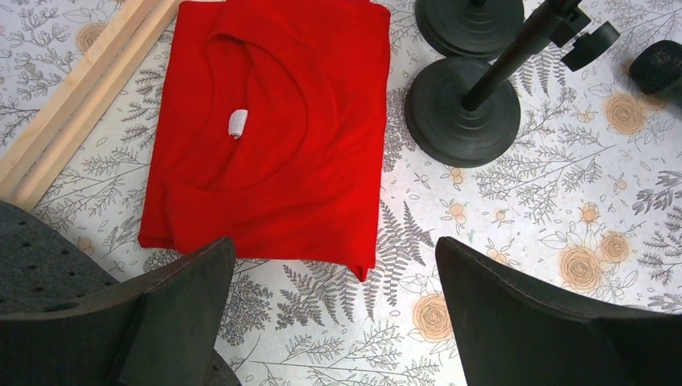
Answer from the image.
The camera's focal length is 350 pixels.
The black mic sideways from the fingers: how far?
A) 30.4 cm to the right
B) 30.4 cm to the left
A) 30.4 cm to the right
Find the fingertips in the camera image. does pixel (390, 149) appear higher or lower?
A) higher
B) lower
A) higher
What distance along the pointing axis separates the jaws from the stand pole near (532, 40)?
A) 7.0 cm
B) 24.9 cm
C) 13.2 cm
C) 13.2 cm
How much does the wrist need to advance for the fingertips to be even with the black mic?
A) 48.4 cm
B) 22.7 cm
B) 22.7 cm
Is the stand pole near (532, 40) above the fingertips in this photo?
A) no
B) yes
B) yes
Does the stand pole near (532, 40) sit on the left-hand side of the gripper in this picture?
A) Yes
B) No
B) No
